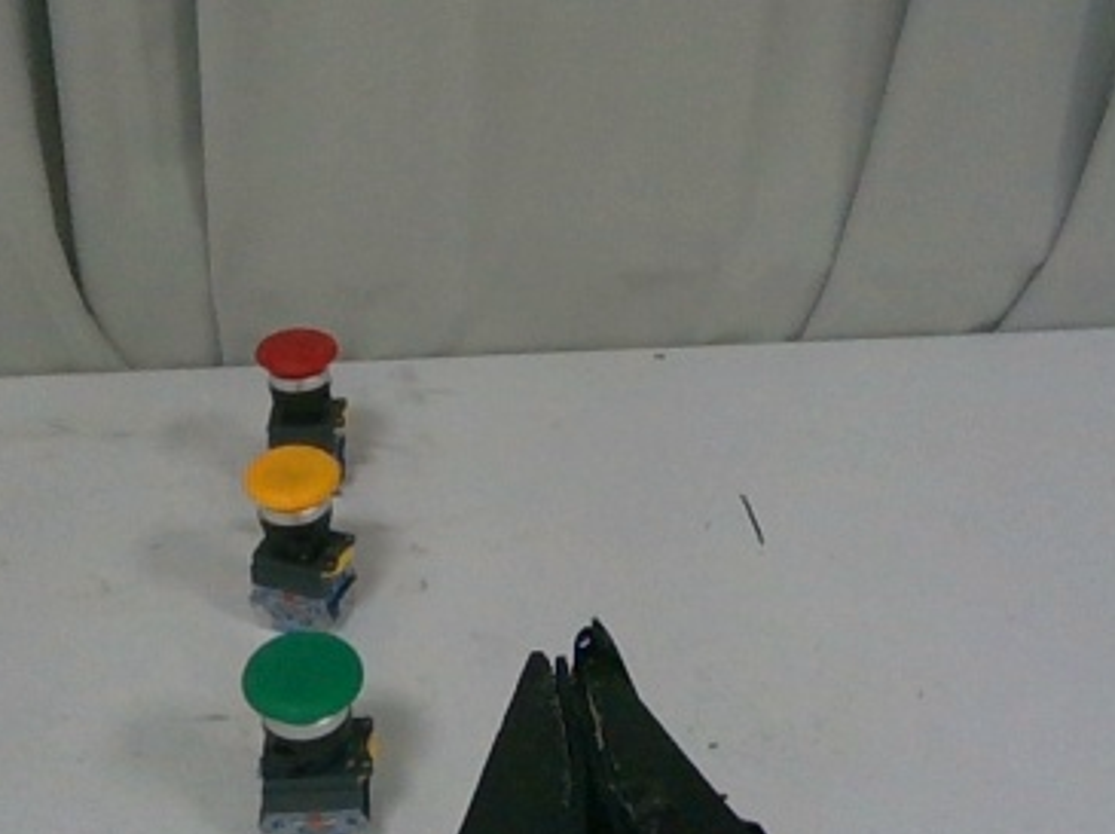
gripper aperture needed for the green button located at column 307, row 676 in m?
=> Around 0.038m, I'd say.
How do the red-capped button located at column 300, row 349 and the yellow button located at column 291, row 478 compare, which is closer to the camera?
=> The yellow button is nearer.
